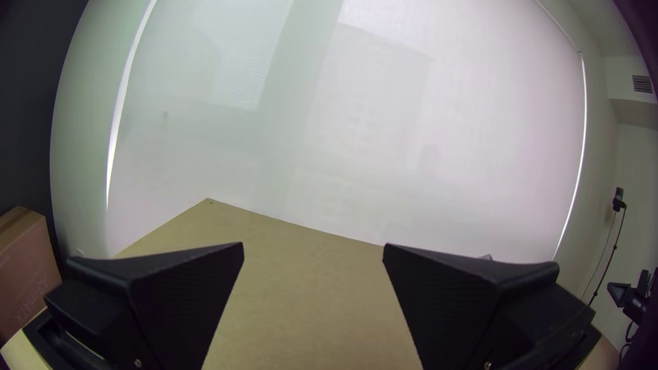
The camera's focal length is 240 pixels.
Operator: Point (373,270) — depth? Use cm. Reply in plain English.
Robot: From the lens, point (373,270) is about 44.0 cm away.
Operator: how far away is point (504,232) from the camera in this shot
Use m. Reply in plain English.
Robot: Along the camera's viewing axis, point (504,232) is 0.601 m out.
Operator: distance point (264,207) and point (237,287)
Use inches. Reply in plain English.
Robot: The actual distance between point (264,207) and point (237,287) is close to 11.7 in.
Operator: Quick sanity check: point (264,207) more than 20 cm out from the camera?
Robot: yes
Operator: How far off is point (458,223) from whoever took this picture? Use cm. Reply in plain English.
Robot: The z-distance from the camera to point (458,223) is 58.9 cm.
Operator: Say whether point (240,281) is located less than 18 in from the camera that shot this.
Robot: yes
